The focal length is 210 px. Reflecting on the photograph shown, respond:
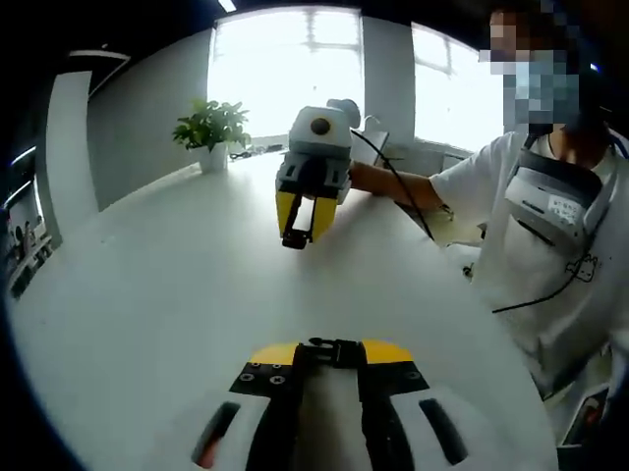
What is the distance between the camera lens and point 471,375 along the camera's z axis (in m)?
0.09

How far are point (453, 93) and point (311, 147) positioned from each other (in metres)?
2.86

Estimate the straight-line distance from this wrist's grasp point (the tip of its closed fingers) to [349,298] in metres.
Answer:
0.05

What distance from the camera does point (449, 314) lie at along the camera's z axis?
0.464 ft

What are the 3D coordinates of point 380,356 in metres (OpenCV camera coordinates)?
(0.027, 0.052, 0.086)

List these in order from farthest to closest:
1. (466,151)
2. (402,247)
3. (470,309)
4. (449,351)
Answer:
(466,151)
(402,247)
(470,309)
(449,351)

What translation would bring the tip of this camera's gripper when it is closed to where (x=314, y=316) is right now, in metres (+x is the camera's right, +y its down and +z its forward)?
(-0.005, 0.001, 0.025)

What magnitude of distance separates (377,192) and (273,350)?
364 millimetres

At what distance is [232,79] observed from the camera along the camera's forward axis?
1617mm

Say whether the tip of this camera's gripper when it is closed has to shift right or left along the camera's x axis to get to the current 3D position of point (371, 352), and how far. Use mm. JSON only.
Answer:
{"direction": "right", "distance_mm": 26}

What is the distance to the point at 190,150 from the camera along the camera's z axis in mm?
729

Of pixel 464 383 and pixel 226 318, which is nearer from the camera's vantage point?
pixel 464 383

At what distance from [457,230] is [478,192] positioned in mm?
2136

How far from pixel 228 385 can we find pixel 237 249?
16.1 cm

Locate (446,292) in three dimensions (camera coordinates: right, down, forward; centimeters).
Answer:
(11.2, 4.2, 16.3)

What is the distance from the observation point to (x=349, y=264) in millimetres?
205

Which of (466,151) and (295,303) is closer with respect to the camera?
(295,303)

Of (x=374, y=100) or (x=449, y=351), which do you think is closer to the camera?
(x=449, y=351)

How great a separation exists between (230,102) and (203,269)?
3.024 feet

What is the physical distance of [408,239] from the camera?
0.25m

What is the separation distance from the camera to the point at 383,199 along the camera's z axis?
14.80 inches

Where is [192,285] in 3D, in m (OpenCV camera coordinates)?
(-0.130, 0.038, 0.174)

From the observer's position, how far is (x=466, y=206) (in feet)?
1.15

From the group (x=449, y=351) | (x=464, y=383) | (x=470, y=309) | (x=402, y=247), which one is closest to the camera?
(x=464, y=383)

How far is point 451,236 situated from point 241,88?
2830 mm

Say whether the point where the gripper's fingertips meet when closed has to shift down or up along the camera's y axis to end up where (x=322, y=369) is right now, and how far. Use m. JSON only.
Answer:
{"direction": "down", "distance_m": 0.024}

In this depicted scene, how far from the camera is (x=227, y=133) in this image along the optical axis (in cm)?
72.7
